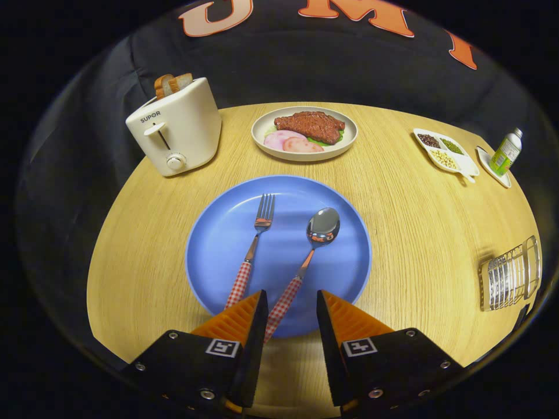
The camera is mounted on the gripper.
Operator: Please estimate how far the point at (169, 319) lies from the blue plate at (218, 233). Answer in cm.
Robot: 15.8 cm
Operator: Estimate the camera's range to the blue plate at (218, 233). Answer in cm.
Robot: 23.8 cm
Operator: the depth at the point at (405, 237)? Answer in cm.
Robot: 21.4 cm
Operator: What distance separates the point at (183, 212) from the camera? Answer in cm.
Robot: 28.0 cm
Operator: distance from camera to the point at (248, 134)? Answer in cm.
Robot: 38.8 cm
